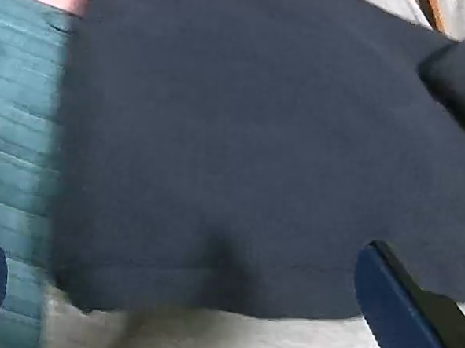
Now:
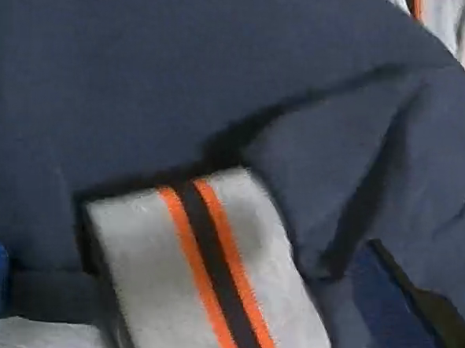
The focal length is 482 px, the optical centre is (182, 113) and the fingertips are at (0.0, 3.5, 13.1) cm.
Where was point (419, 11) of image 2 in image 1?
[440, 23]
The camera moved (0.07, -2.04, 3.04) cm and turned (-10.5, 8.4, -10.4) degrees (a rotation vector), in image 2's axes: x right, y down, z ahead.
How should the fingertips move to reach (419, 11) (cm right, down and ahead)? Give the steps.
Match in image 1: (440, 23)
Lens distortion: too large to triangulate
Depth ≈ 22.1 cm
Right of the camera ≈ 12.1 cm
Down from the camera ≈ -5.2 cm
From the fingertips = (right, down, depth) - fingertips = (12.1, -5.2, 22.1) - (0.0, 3.5, 13.1) = (12.1, -8.7, 9.0) cm
Between the fingers? no
